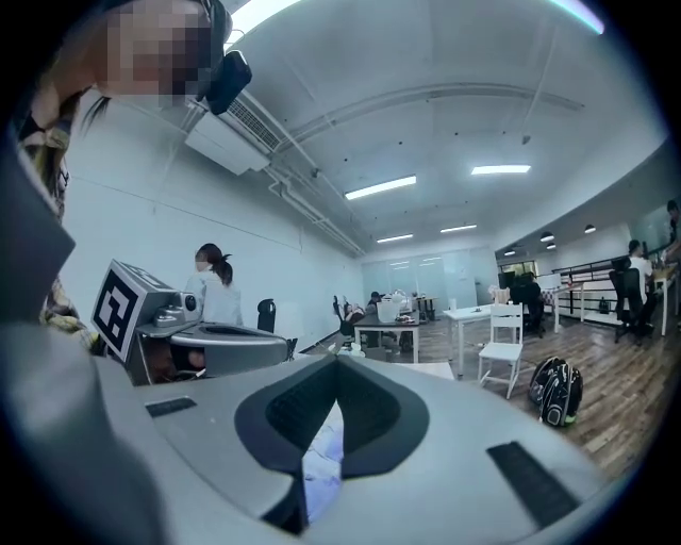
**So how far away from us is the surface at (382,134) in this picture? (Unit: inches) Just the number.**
80.3

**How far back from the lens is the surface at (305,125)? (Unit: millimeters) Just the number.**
1617

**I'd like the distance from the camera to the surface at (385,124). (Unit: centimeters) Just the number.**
183.7

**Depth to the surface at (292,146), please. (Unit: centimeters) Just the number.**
191.3

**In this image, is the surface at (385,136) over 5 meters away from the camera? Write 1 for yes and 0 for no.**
0

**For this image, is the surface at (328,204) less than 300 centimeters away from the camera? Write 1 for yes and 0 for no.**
0

